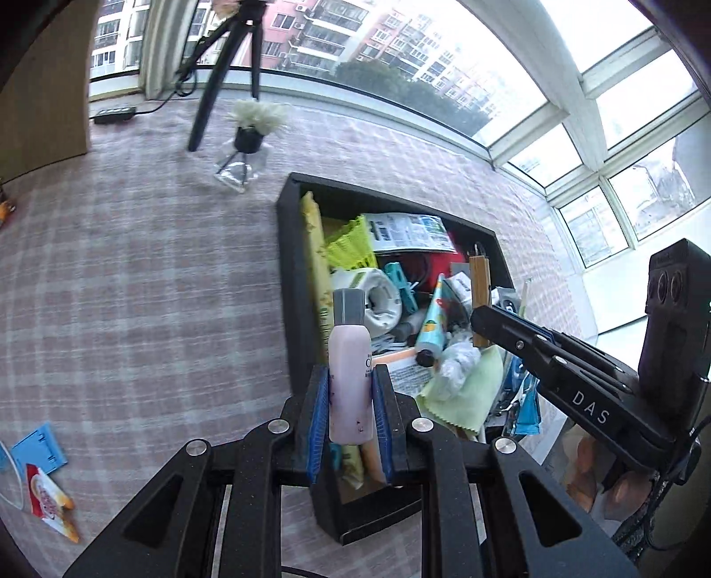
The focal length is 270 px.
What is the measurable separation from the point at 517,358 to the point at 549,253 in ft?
2.23

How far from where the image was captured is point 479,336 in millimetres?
161

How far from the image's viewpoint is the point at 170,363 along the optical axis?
0.574ft

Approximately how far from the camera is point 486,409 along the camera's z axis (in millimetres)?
218

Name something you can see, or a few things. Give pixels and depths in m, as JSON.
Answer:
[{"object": "black box", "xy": [291, 249], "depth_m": 0.218}]

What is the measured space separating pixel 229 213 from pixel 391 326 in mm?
189

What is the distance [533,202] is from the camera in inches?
34.14

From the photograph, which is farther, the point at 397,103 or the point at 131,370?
the point at 397,103

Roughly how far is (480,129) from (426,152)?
0.968 feet

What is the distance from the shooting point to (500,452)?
0.198 feet

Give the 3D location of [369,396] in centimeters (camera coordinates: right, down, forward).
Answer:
(0.8, 4.2, 11.6)

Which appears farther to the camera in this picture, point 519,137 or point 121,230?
point 519,137

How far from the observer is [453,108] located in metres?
0.51

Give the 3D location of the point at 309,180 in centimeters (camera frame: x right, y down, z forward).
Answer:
(-4.0, -11.6, 24.0)

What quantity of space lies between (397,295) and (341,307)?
0.13m

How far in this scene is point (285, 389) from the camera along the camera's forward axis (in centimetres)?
21.5

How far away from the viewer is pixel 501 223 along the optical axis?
563 millimetres

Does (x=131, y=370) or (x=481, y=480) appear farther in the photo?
(x=131, y=370)
